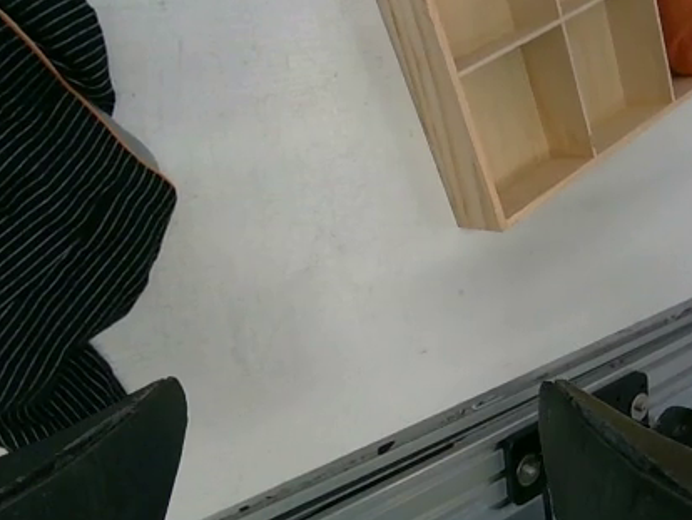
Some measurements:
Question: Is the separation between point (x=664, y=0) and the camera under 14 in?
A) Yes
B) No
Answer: B

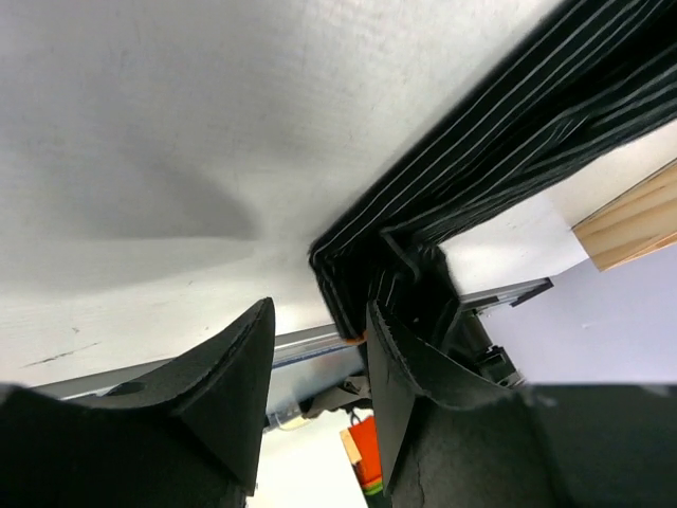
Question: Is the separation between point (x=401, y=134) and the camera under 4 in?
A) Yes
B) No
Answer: B

